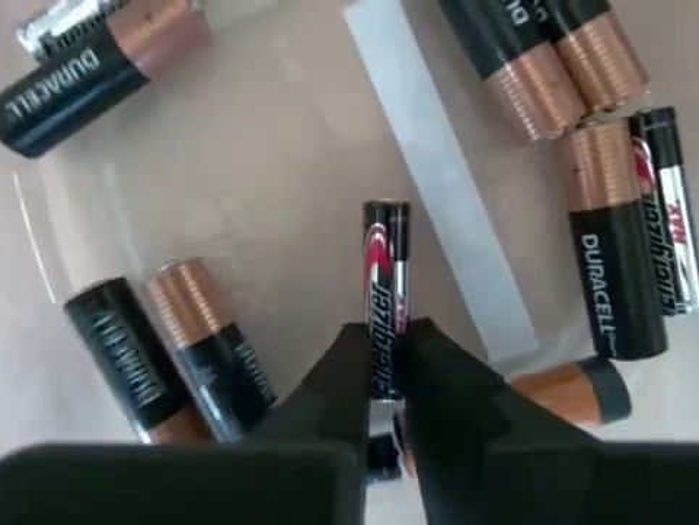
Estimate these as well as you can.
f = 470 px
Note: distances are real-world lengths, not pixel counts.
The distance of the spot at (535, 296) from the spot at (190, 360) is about 7.4 cm.
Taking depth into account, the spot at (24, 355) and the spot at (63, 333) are 1.1 cm apart.
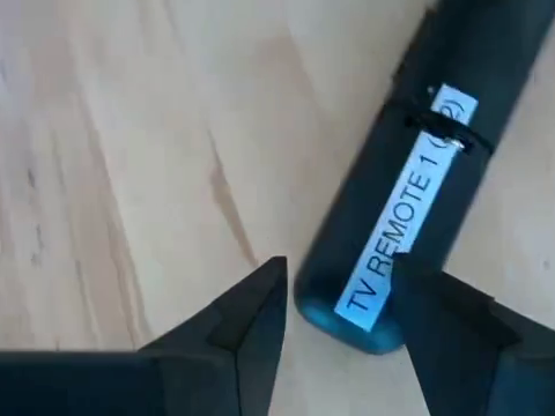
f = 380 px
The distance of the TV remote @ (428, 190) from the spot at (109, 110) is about 12.8 cm.
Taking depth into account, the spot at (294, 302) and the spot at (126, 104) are 10.4 cm apart.
